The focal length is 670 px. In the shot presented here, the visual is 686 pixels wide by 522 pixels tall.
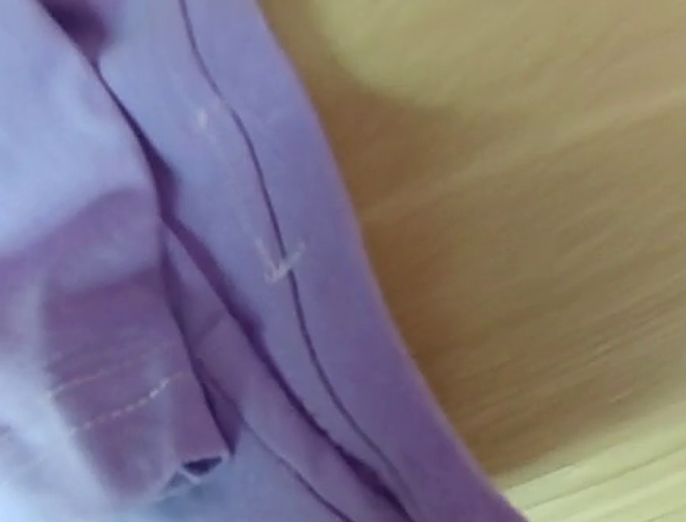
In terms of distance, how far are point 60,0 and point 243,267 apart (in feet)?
0.230

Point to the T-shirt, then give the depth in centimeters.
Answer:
(141, 324), 12.4 centimeters

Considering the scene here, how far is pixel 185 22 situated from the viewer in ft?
0.390

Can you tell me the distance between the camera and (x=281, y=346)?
0.121 metres

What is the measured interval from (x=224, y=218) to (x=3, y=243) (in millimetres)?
53

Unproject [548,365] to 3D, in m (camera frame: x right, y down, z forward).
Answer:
(0.038, 0.020, 0.120)

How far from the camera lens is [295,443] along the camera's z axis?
122 millimetres

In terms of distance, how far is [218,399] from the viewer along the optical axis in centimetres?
12.4

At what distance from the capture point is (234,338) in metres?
0.123

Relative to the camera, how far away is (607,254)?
4.56 inches

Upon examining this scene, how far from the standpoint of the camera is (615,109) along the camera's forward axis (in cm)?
11.2

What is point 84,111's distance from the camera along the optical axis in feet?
0.396

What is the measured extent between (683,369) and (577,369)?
0.022 metres

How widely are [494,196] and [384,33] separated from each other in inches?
1.43

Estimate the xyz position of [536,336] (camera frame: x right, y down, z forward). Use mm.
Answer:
(36, 14, 120)
